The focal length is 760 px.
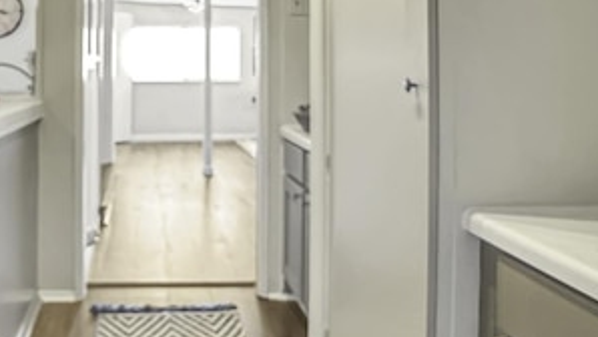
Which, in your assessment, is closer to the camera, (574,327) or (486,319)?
(574,327)

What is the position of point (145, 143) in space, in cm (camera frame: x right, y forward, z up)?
(-246, 1197, 40)

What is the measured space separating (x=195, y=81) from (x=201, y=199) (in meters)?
5.75

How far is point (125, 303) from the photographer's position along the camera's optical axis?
3.51m

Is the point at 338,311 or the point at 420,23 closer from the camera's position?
the point at 420,23

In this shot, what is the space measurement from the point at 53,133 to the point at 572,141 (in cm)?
257

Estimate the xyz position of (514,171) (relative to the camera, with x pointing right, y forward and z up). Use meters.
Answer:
(0.37, 1.42, -0.01)

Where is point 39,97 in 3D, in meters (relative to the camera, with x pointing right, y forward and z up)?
(-1.21, 3.40, 0.33)

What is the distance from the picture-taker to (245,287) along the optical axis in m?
3.91

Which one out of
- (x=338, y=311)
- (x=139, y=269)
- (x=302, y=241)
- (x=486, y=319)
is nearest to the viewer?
(x=486, y=319)

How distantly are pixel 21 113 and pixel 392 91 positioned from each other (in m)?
1.55

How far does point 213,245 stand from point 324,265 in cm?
265

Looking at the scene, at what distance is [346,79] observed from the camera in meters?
2.05

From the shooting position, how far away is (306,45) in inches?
145

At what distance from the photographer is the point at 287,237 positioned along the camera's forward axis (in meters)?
3.62

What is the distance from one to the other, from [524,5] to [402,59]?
260 mm

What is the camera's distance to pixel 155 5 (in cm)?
1206

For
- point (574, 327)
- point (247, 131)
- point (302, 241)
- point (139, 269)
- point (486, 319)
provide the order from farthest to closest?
point (247, 131) > point (139, 269) > point (302, 241) > point (486, 319) > point (574, 327)

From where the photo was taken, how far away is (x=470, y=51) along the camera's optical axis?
139cm

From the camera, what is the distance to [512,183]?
1.42 m

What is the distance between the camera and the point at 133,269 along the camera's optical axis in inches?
164

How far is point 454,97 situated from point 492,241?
26 centimetres
